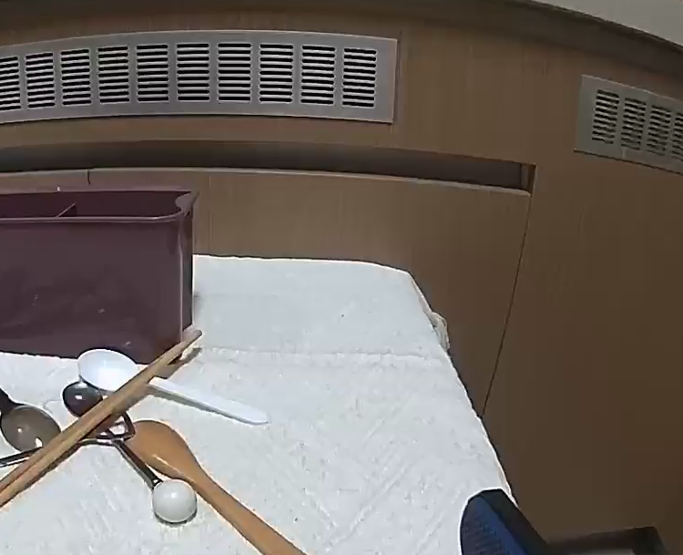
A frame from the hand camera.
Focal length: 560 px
Relative to pixel (96, 366), pixel (107, 145) is further back by 0.161 meters.
In this image, the depth of pixel (671, 498) is roughly 0.754 meters.
distance from pixel (671, 498) to pixel (347, 287) is roughly 0.689 meters
Pixel (588, 483) sits deeper in the scene than pixel (90, 69), by 0.254 meters.
The z-distance from the camera to pixel (280, 264) is 0.535 meters.
From pixel (107, 145) to pixel (96, 366) it is 0.256 meters.
